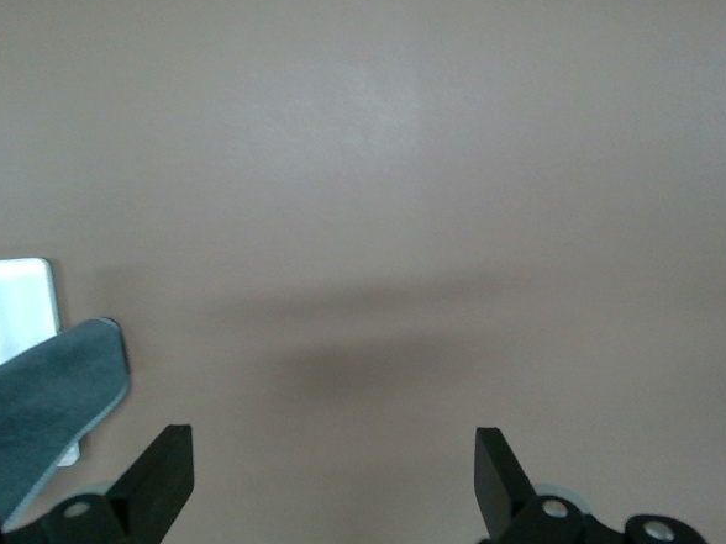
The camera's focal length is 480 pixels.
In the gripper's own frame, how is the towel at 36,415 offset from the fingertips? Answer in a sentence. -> Go 30.3 centimeters to the left, 11.5 centimeters down and 27.4 centimeters forward.
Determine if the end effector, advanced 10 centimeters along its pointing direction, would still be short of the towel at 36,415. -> Yes
